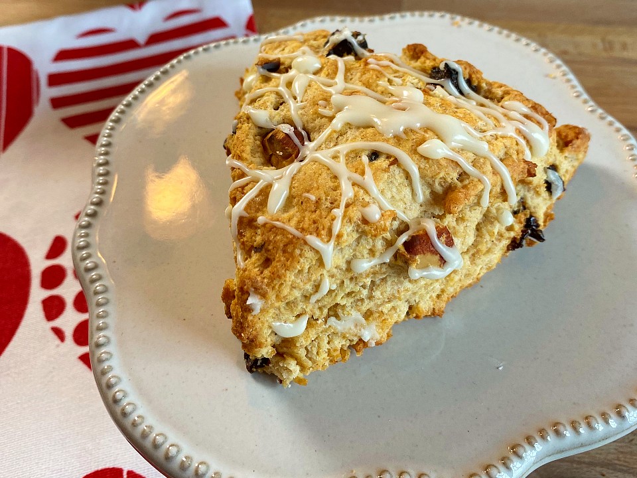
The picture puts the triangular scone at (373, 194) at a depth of 15.5 centimeters.
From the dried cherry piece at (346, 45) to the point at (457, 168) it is 5.8 centimeters.
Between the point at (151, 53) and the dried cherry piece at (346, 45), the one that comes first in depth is the dried cherry piece at (346, 45).
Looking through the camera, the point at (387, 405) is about 16.4 centimeters away.
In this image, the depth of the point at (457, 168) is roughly 16.0 centimeters.
